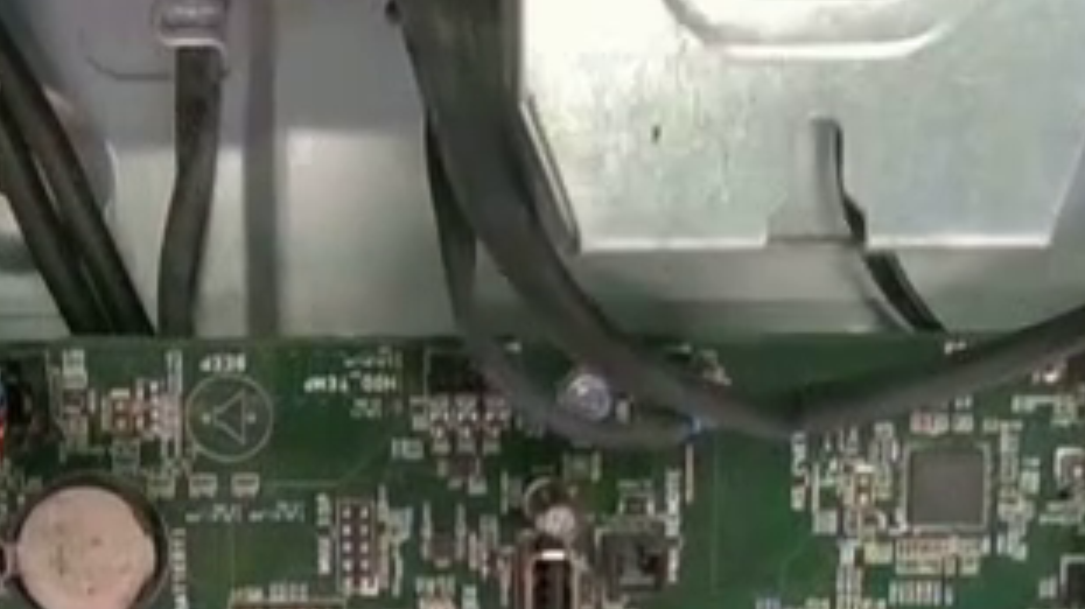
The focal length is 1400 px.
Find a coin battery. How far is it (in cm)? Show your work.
Position in the image: (82, 544)
Edge pixels: (32, 606), (141, 497)
Size in the image = sqrt((141 - 32)^2 + (606 - 497)^2) = 154 px
Real size ≈ 2.2 cm
Distance from the camera = focal length * real size / size in the image = 1400 * 2.2 / 154 = 20.0 cm
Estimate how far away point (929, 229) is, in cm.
11.4
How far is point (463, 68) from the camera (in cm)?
12.3
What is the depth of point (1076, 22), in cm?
11.1
